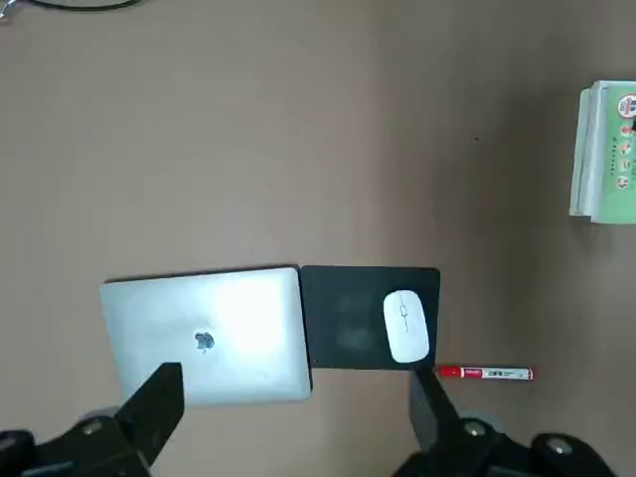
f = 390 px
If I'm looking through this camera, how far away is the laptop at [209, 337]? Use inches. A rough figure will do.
23

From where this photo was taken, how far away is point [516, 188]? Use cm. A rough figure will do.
55

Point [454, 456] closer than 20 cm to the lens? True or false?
True.

